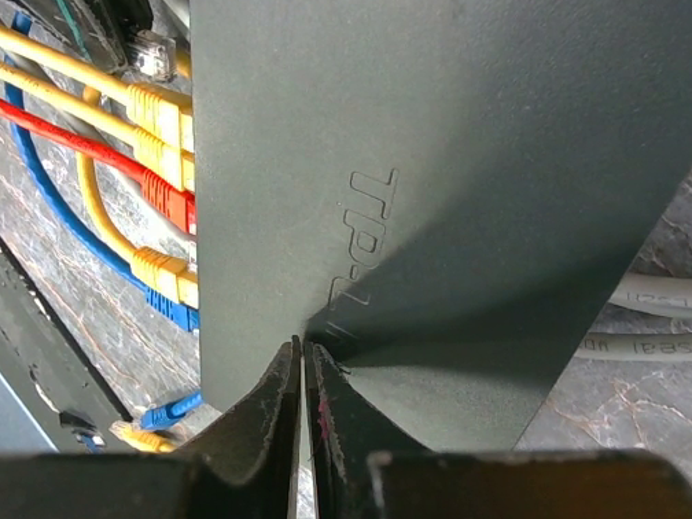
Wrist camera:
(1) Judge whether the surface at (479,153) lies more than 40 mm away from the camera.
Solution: yep
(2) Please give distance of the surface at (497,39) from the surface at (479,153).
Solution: approx. 19 mm
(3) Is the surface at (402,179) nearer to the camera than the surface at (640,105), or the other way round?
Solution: the surface at (640,105)
